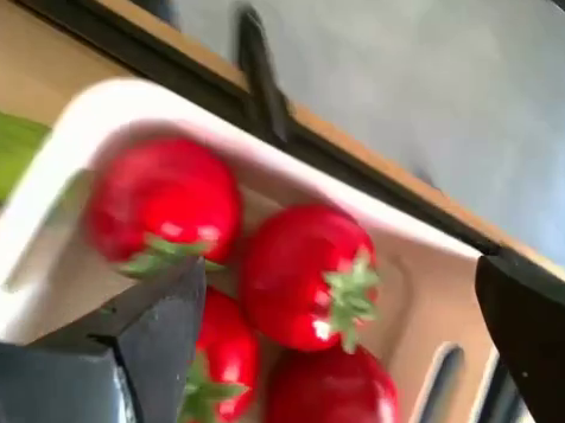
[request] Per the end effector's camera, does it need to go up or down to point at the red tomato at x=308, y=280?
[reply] down
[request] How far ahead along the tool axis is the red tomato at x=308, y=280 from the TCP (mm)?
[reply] 56
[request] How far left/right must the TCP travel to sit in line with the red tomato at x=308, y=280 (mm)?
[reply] 11 to the left
